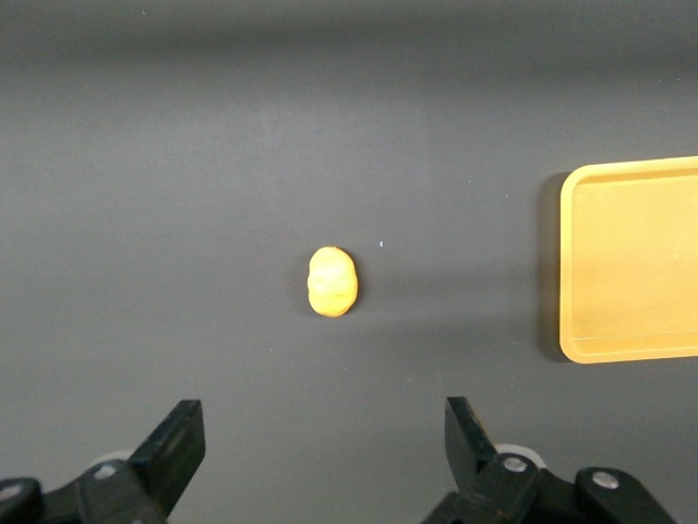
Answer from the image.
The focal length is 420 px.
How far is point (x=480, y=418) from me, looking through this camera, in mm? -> The distance from the camera to point (x=480, y=418) is 610 mm.
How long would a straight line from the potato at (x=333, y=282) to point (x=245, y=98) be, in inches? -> Measured point to point, the potato at (x=333, y=282) and point (x=245, y=98) are 10.4 in apart.
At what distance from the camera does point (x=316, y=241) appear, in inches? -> Relative to the camera, point (x=316, y=241) sits at a depth of 22.7 in.
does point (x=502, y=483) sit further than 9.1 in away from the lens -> no
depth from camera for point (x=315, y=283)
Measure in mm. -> Along the camera's viewing axis, point (x=315, y=283) is 542 mm out.
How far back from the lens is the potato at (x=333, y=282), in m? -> The z-distance from the camera to the potato at (x=333, y=282) is 0.537 m.
